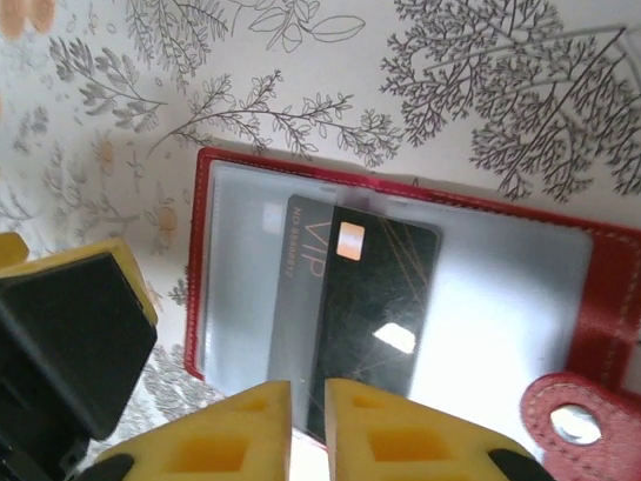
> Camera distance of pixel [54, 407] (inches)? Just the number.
5.3
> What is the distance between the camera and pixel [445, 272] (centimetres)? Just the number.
14.3
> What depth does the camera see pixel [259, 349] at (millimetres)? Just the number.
192
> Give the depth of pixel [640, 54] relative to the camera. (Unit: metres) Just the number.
0.109
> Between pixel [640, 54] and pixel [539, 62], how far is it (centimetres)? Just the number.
2.2
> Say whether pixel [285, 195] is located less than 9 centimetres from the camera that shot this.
Nope.
